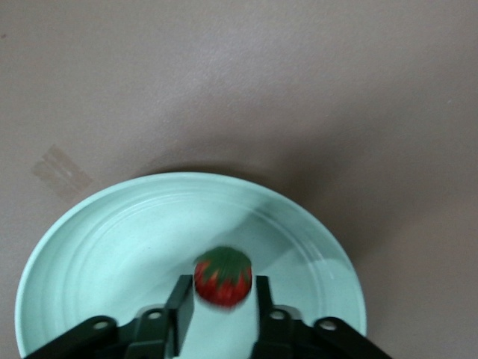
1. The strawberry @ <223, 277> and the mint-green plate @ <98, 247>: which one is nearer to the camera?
strawberry
